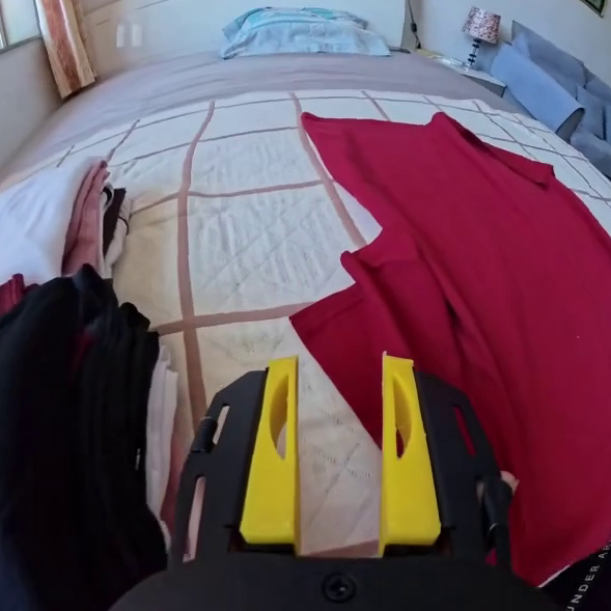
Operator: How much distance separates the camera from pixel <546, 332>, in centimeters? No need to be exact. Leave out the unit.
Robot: 23
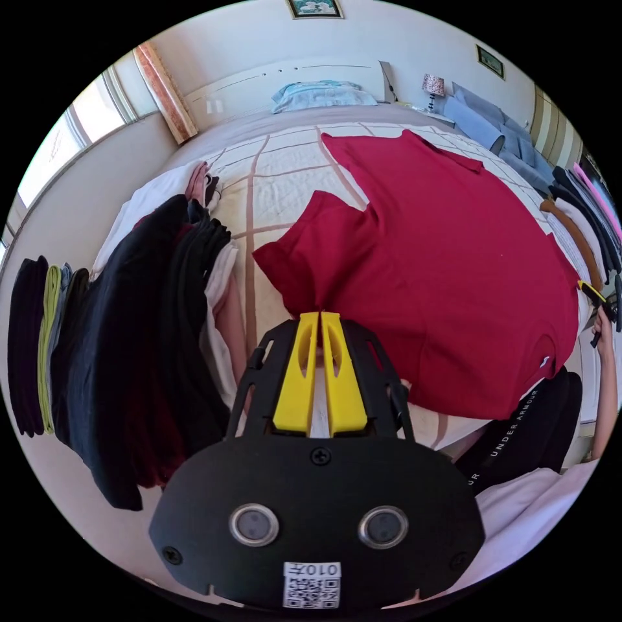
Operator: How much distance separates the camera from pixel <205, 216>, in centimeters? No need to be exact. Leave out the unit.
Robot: 19
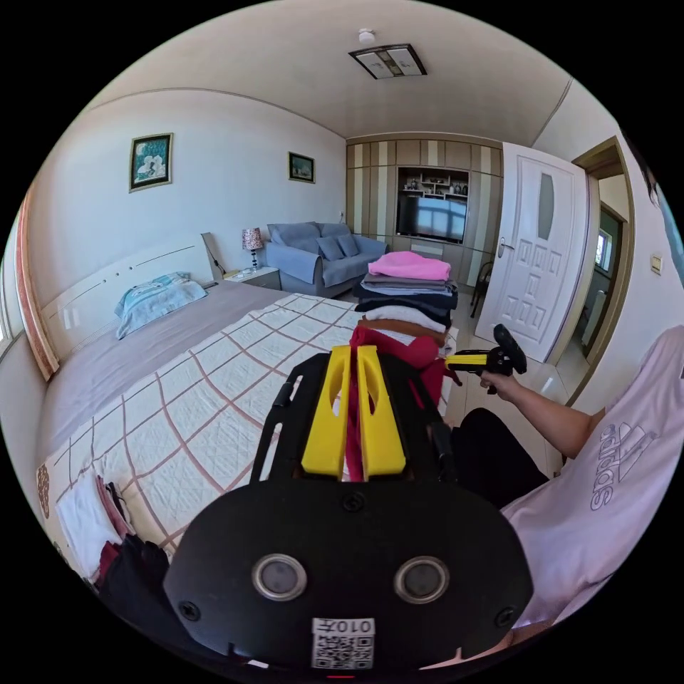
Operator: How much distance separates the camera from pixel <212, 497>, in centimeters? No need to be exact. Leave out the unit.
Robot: 28
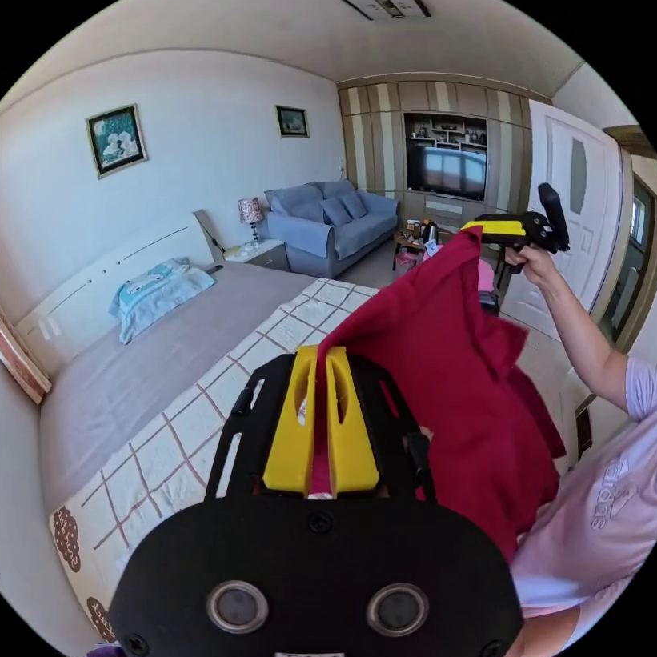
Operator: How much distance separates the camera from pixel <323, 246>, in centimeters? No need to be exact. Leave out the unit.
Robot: 196
